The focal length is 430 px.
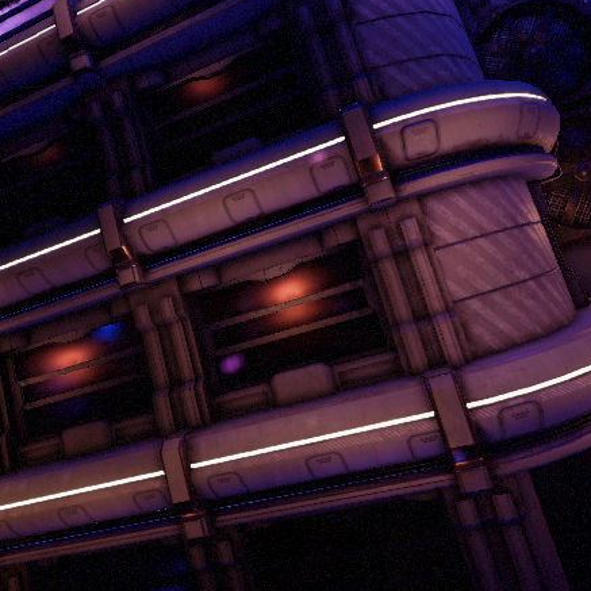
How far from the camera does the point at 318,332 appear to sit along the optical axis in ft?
28.6

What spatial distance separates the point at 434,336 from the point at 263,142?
4984 mm

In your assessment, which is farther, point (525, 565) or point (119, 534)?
point (119, 534)

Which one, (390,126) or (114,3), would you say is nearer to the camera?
(390,126)

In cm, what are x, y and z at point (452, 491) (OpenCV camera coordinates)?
(261, 322, 776)

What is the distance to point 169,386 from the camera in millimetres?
9007

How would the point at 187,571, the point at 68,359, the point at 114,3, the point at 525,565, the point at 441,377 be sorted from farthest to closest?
the point at 68,359, the point at 187,571, the point at 114,3, the point at 525,565, the point at 441,377

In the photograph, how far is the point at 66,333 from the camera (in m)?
9.94

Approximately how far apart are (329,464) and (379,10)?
336 inches

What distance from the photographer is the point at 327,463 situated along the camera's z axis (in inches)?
294

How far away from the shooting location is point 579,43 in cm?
1389

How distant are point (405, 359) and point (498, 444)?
1.87 m

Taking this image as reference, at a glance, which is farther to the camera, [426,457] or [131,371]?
[131,371]

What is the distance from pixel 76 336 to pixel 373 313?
21.9ft

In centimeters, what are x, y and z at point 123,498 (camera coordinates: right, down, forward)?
(-315, 366, 831)

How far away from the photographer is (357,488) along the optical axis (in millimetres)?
7683

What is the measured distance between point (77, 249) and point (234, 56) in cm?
526

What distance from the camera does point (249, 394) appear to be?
8806 millimetres

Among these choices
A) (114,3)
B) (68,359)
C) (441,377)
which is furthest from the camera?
(68,359)

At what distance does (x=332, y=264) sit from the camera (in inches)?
339

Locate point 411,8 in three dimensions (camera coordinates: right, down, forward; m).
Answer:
(2.37, -5.83, 8.25)

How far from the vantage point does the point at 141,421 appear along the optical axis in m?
9.38

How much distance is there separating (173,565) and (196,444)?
10.8 feet
